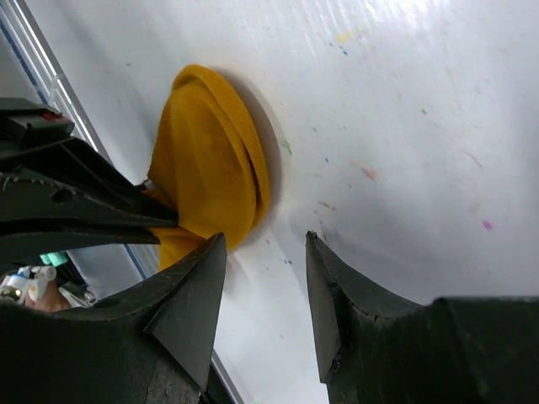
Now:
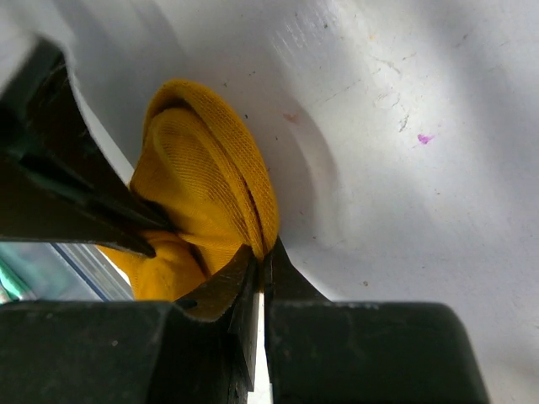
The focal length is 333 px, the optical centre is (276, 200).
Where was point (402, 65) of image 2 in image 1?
[486, 163]
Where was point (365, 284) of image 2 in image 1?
hidden
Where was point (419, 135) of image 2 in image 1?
[485, 222]
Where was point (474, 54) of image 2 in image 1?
out of view
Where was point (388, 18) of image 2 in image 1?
[484, 124]
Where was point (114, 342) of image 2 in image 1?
on the gripper
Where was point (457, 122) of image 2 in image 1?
[524, 222]
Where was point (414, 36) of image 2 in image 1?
[504, 144]
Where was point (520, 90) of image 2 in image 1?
out of view
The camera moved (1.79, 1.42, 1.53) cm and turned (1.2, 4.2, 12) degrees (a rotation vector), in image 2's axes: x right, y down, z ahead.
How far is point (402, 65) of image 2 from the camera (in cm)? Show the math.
In image 1: (486, 163)
Lens distortion: small
Corrected for the turn = (486, 163) rotated by (-1.2, -4.2, -12) degrees = (442, 133)
Shift in y = 133 - 65 = 68 px
Pixels from centre = 133 - 200 = -67 px
Depth = (focal length · move down - pixels from centre · move ahead) / shift = (333 · 1.42 - (-67) · 1.53) / 68 = (472.86 - (-102.51)) / 68 = 575.37 / 68 = 8.5 cm
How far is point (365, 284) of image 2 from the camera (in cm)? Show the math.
In image 1: hidden, so can't triangulate
Estimated depth ≈ 13.6 cm
